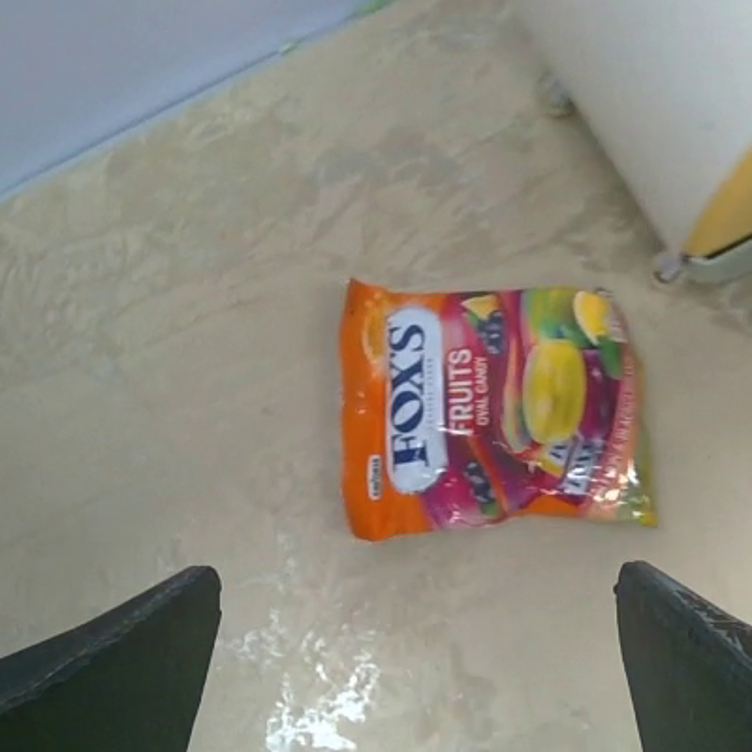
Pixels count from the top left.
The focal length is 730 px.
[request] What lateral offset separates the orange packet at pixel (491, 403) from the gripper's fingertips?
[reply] right: 27mm
